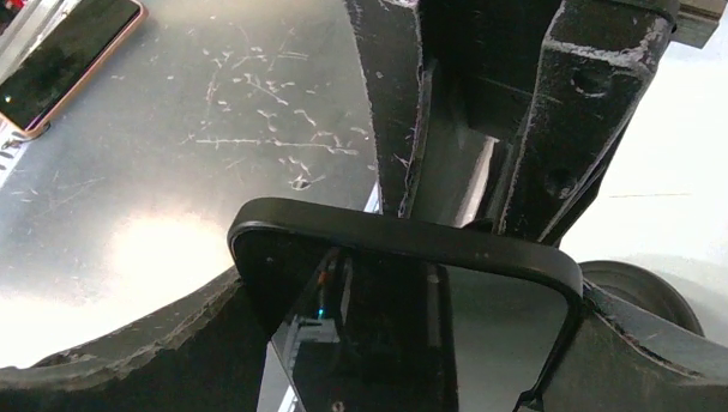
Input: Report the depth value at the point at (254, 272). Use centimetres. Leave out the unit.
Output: 11.4
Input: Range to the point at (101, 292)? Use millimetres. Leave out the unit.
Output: 421
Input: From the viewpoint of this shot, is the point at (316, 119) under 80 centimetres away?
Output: yes
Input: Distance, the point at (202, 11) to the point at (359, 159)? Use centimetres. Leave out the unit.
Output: 24.2
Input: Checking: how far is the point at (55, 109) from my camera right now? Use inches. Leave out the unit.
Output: 19.6
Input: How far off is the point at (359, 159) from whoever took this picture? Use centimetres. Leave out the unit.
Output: 40.9
